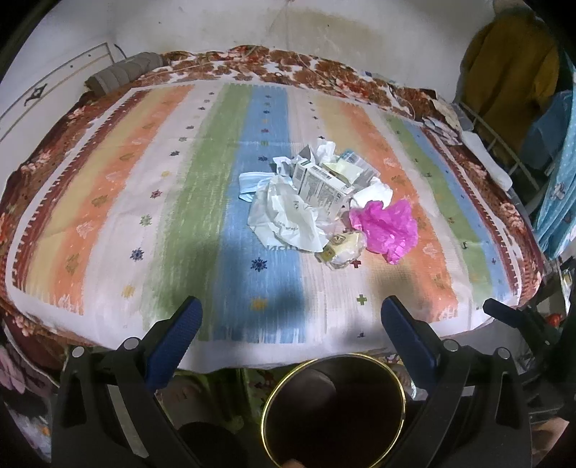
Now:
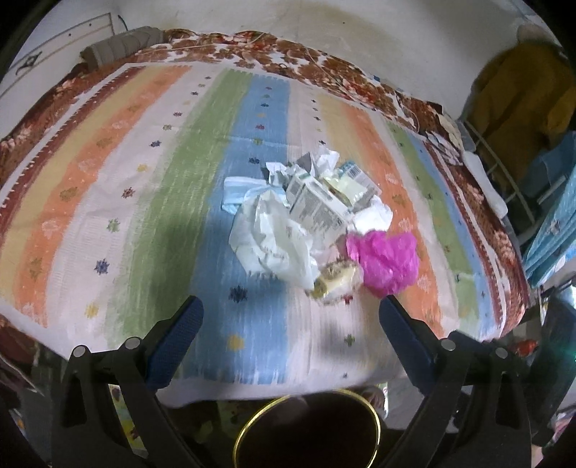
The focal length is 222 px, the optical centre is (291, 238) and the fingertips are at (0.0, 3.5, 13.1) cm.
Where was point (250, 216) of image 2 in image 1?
[263, 199]
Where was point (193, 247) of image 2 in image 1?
[217, 231]
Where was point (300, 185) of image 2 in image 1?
[303, 170]
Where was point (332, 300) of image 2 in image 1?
[342, 264]
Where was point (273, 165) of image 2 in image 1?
[279, 158]
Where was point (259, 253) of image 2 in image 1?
[274, 228]
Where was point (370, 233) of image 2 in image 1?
[368, 203]
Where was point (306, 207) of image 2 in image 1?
[310, 189]
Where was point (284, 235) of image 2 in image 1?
[292, 208]
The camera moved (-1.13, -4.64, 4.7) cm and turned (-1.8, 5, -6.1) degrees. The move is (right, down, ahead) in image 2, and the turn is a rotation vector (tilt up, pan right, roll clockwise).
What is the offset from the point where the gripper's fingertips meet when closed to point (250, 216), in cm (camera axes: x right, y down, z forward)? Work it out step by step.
Same point in image 1: (263, 199)
Lens distortion: small
Corrected for the turn = (263, 199) rotated by (1.8, -5, 6.1) degrees = (248, 187)
Disparity in y = 187 - 216 = -29 px
Pixels from centre = 187 - 238 = -51 px
Depth = (focal length × move down - pixels from centre × move ahead) / disparity = (222 × (-4.64) - (-51) × 4.7) / (-29) = (-1030.08 - (-239.7)) / (-29) = -790.38 / (-29) = 27.3 cm
Right of the camera ≈ -5.2 cm
Down from the camera ≈ -2.8 cm
Offset = (right, down, depth) - fingertips = (-5.2, -2.8, 27.3) - (0.0, 3.5, 13.1) = (-5.2, -6.3, 14.2) cm
Between the fingers? no
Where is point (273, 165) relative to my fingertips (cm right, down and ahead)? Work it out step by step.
Same point in image 1: (279, 158)
Lens distortion: too large to triangulate
Depth ≈ 33.5 cm
Right of the camera ≈ -2.8 cm
Down from the camera ≈ -11.5 cm
Offset = (right, down, depth) - fingertips = (-2.8, -11.5, 33.5) - (0.0, 3.5, 13.1) = (-2.8, -15.0, 20.4) cm
Between the fingers? no
